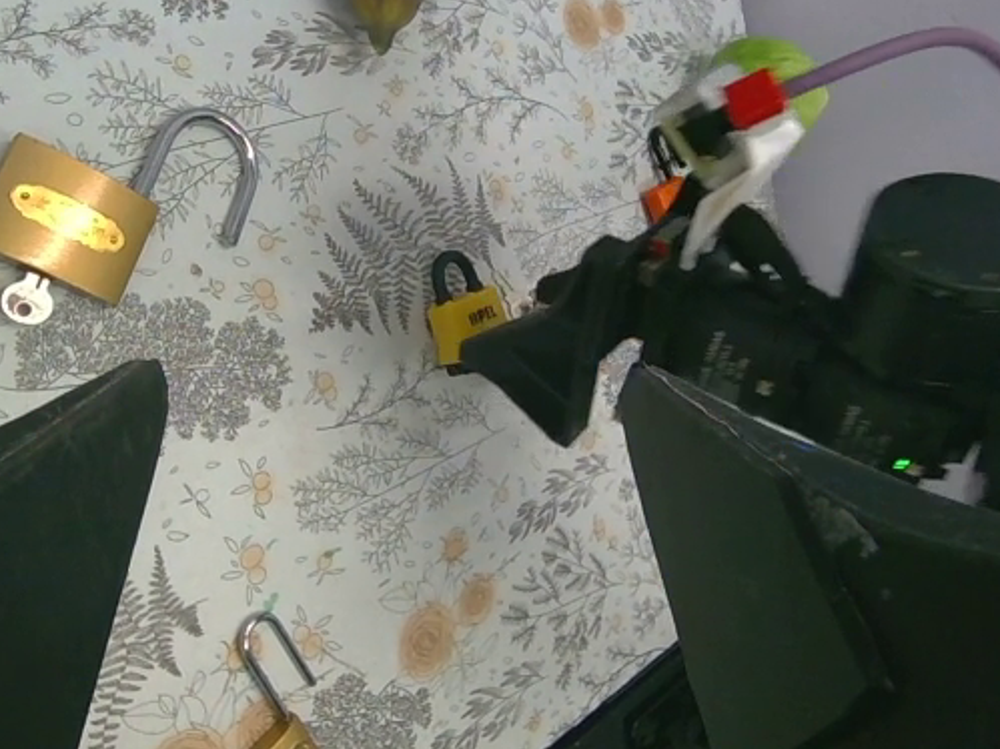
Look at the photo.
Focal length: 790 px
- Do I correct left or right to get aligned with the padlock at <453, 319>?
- Right.
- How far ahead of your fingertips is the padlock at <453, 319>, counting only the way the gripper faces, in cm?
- 19.0 centimetres.
